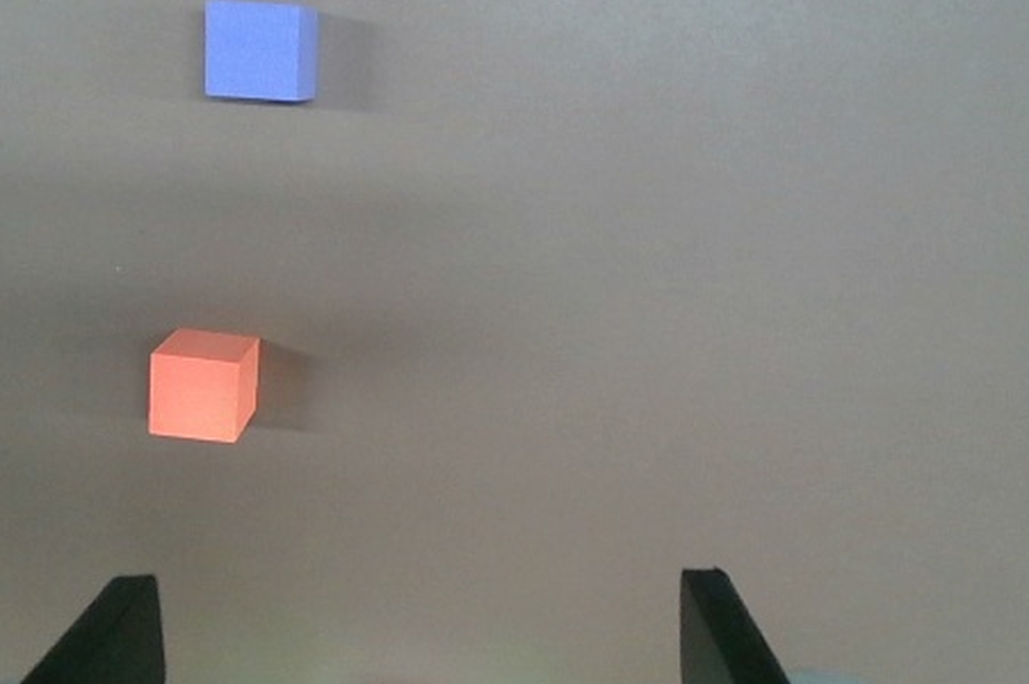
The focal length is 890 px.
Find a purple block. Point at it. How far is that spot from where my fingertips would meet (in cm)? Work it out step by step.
Where the fingertips would meet: at (422, 587), depth ≈ 16.4 cm
Purple block: at (261, 51), depth ≈ 56.0 cm
Forward = object depth − fingertip depth = 56.0 − 16.4 = 39.6 cm
Right of the fingertips ≈ -12.8 cm
Down from the fingertips ≈ -19.6 cm
Total distance = √(forward² + right² + down²) = √(39.6² + (-12.8)² + (-19.6)²) = 46.0 cm
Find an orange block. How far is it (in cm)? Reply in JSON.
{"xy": [204, 386], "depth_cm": 61.4}
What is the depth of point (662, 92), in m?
0.62
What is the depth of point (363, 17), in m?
0.61
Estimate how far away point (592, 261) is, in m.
0.65
